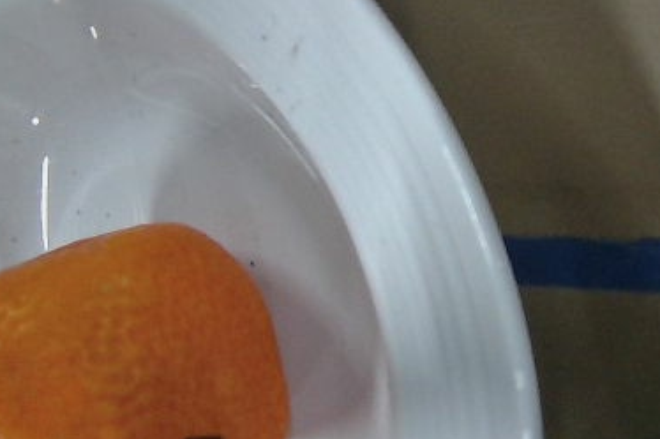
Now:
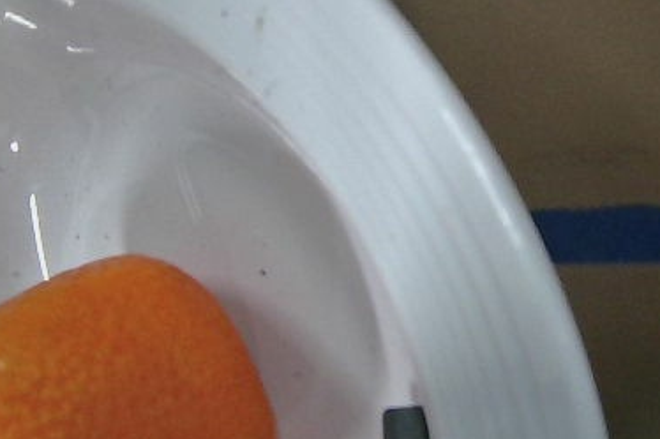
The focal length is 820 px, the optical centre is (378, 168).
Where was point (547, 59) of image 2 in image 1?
[503, 104]
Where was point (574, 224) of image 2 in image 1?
[519, 249]
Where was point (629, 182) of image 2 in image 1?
[563, 216]
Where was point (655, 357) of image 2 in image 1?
[576, 370]
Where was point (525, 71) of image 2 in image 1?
[483, 113]
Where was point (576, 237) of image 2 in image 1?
[516, 260]
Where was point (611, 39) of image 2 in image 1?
[557, 92]
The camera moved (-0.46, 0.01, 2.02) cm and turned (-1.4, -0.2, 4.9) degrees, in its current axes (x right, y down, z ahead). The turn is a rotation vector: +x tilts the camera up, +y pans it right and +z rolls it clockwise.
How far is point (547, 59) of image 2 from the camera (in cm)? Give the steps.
Match in image 1: (503, 104)
Lens distortion: small
Without the rotation = (503, 104) rotated by (1.4, 0.2, -4.9) degrees = (499, 73)
Shift in x = 499 - 547 = -48 px
Pixels from centre = 499 - 378 = 121 px
Depth = (focal length × move right - pixels from centre × move ahead) / shift = (820 × (-0.46) - 121 × 2.02) / (-48) = (-377.2 - 244.42) / (-48) = -621.62 / (-48) = 13.0 cm
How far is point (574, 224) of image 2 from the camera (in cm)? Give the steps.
Match in image 1: (519, 249)
Lens distortion: small
Without the rotation = (519, 249) rotated by (1.4, 0.2, -4.9) degrees = (527, 216)
Shift in x = 527 - 574 = -47 px
Pixels from centre = 527 - 378 = 149 px
Depth = (focal length × move right - pixels from centre × move ahead) / shift = (820 × (-0.46) - 149 × 2.02) / (-47) = (-377.2 - 300.98) / (-47) = -678.18 / (-47) = 14.4 cm
